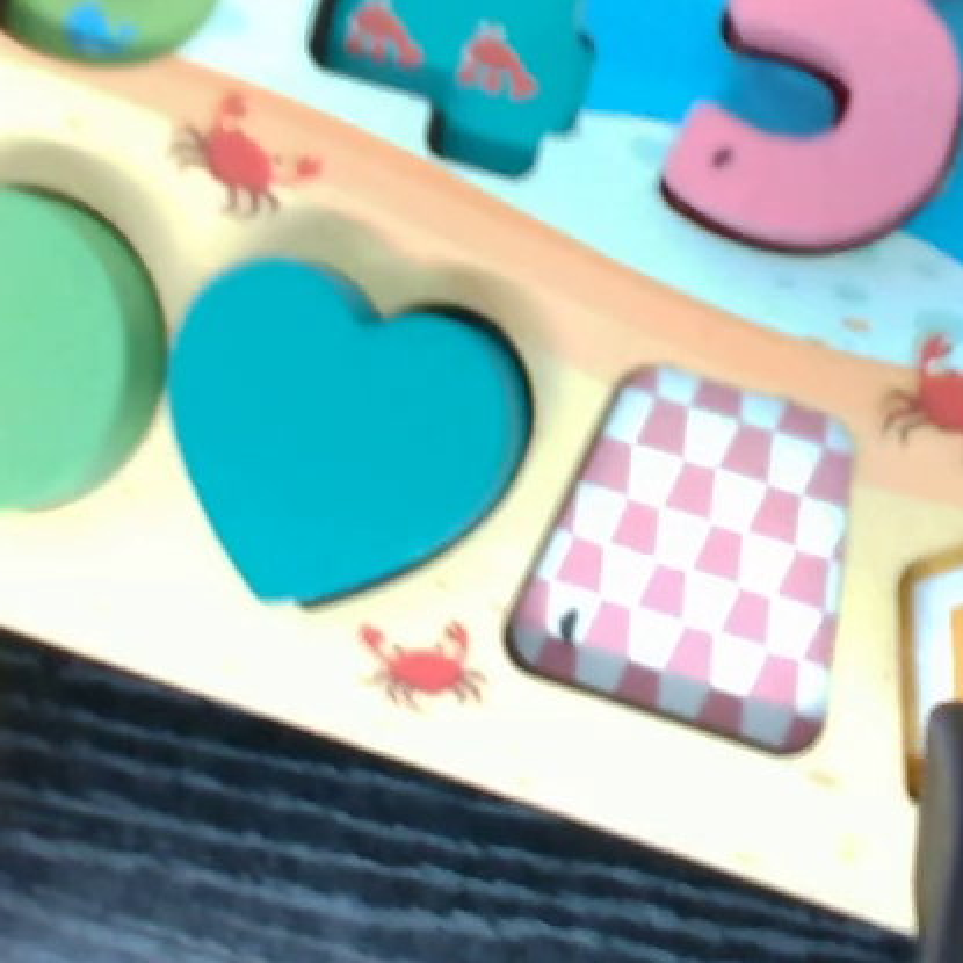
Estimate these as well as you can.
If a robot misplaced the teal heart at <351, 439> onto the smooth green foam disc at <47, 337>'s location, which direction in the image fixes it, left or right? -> Right
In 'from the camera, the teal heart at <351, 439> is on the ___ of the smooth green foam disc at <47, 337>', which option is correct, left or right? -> Right
